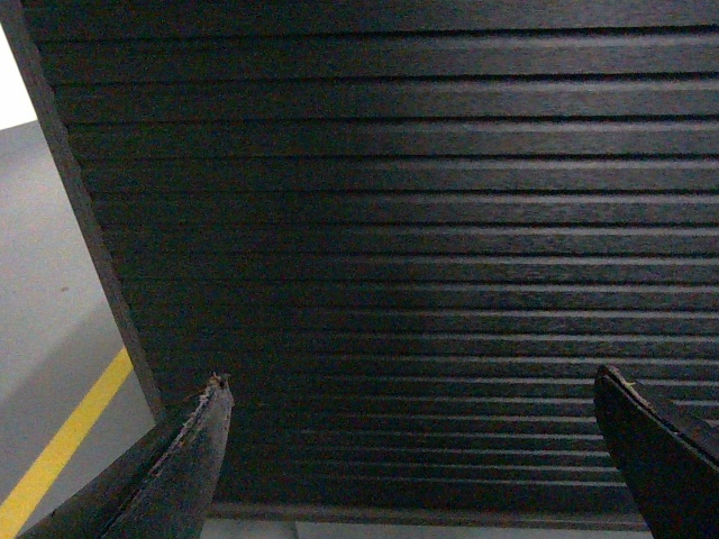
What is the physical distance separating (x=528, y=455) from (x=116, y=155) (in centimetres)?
43.5

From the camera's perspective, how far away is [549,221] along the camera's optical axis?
12.23 inches

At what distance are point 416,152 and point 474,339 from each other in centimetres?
16.3

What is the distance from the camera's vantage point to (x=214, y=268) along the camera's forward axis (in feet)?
1.125

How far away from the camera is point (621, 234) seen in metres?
0.312

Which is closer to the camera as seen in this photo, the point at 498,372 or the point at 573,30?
the point at 573,30

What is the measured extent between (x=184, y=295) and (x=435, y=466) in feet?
0.965

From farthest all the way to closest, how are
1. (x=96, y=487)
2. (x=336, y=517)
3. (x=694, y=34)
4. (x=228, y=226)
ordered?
(x=336, y=517)
(x=228, y=226)
(x=694, y=34)
(x=96, y=487)

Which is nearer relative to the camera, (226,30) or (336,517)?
(226,30)

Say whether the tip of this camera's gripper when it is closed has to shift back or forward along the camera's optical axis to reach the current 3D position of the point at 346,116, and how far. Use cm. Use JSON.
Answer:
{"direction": "forward", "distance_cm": 18.0}

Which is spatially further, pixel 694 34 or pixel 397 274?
pixel 397 274

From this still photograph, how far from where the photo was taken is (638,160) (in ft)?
0.956

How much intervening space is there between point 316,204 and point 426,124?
0.298 ft

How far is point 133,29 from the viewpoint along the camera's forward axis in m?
0.260

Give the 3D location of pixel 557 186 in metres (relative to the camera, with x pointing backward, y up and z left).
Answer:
(-0.299, 0.061, -0.125)

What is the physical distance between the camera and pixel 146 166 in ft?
1.003

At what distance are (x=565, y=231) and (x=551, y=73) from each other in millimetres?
106

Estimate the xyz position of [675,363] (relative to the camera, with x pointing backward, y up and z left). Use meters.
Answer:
(-0.367, -0.070, -0.251)

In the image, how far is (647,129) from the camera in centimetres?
27.6

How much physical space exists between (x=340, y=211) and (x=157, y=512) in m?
0.256

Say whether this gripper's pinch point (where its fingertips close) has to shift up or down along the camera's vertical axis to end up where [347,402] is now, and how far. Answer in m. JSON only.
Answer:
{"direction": "down", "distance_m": 0.090}

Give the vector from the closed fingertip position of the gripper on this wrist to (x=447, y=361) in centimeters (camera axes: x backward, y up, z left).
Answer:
(-28.0, -4.7, -5.7)

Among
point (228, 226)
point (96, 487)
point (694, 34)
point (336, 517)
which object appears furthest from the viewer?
point (336, 517)

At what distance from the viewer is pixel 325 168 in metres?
0.298

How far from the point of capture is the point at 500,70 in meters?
0.263

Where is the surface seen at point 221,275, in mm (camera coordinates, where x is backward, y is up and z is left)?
(-346, 2, 113)

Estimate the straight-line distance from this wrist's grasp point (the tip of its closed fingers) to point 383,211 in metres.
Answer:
0.222
